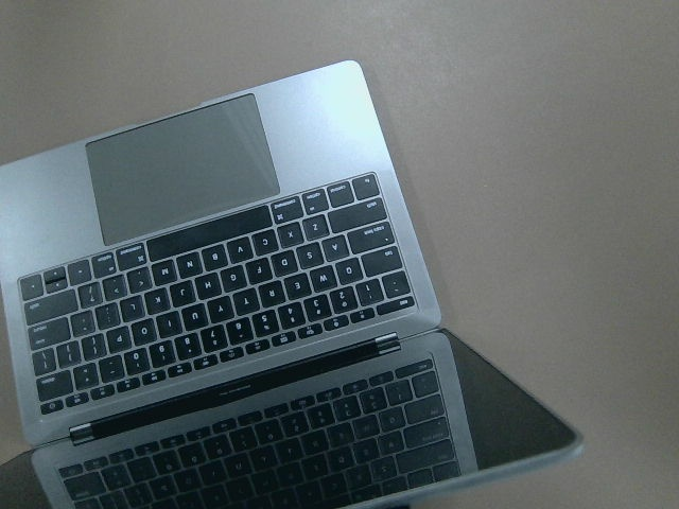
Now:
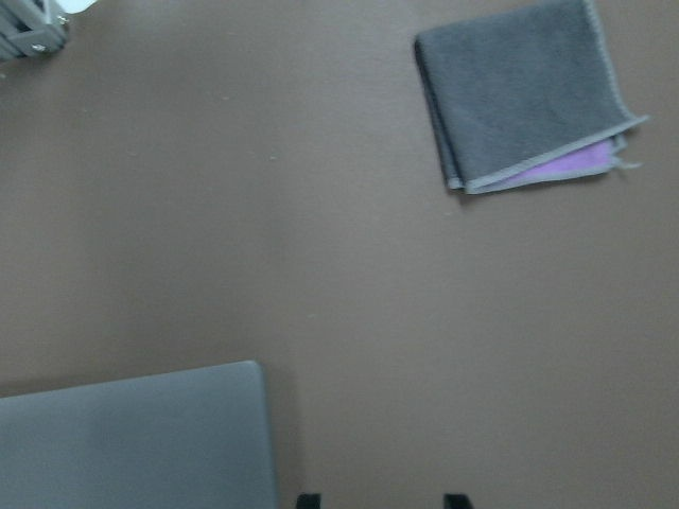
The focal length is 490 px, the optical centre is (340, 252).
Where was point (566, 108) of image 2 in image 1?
out of view
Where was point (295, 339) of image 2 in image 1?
[377, 46]
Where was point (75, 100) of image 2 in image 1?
out of view
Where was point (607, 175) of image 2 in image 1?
out of view
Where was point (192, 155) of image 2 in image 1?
out of view
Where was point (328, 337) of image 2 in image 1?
[405, 40]
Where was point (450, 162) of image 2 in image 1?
out of view
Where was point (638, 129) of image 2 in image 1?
out of view
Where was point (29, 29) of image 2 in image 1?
out of view
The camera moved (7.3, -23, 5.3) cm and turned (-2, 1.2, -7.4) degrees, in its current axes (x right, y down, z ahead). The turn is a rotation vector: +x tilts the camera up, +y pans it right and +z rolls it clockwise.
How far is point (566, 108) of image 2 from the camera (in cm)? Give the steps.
Match in image 1: out of view, so can't triangulate
Estimated depth ≈ 34.0 cm
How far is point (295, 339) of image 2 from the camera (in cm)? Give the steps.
Match in image 1: (377, 46)
Lens distortion: small
Corrected for the turn = (377, 46) rotated by (2, -1.2, 7.4) degrees = (395, 32)
Disparity in y = 32 − 339 = -307 px
Pixels from centre = 32 − 252 = -220 px
Depth = (focal length × move down − pixels from centre × move ahead) / disparity = (490 × (-23) − (-220) × 5.3) / (-307) = (-11270 − (-1166)) / (-307) = -10104 / (-307) = 32.9 cm
